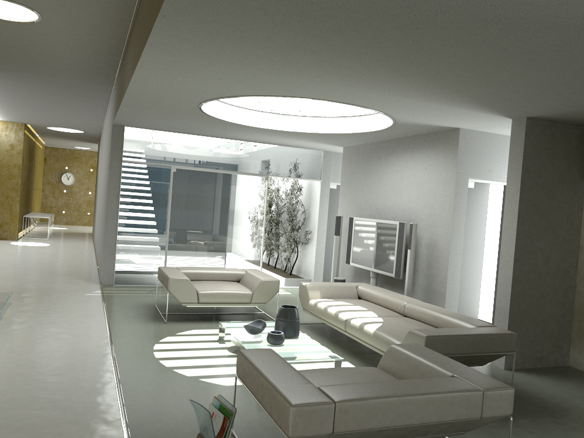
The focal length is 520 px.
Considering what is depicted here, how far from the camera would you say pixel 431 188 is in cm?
689

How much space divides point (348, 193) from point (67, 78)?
492 centimetres

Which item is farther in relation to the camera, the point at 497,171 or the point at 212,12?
the point at 497,171

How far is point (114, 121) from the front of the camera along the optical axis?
8.37 metres

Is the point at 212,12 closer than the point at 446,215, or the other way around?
the point at 212,12

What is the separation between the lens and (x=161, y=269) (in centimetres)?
706

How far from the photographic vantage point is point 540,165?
5.57m

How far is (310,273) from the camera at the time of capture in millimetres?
10343

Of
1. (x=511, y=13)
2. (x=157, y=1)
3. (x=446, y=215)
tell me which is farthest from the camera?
(x=446, y=215)

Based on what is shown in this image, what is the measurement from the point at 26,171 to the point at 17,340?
39.7 ft

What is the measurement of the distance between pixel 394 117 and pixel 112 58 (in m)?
3.68

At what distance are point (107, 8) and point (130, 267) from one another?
498cm

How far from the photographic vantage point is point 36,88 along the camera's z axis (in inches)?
364

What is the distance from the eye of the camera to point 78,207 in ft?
73.9

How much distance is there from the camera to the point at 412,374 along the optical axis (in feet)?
11.8

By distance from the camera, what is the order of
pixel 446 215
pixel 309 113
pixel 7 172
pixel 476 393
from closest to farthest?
pixel 476 393 < pixel 446 215 < pixel 309 113 < pixel 7 172

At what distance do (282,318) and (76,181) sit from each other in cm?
1956

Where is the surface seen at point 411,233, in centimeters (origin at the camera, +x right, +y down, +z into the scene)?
(153, 19, 667)

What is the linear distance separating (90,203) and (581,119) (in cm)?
2095

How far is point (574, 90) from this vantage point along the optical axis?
428 centimetres

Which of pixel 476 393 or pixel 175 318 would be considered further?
pixel 175 318

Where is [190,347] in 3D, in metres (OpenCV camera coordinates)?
(-1.07, 1.36, 5.50)

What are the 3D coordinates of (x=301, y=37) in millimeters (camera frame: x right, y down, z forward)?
(65, -1213, 3461)
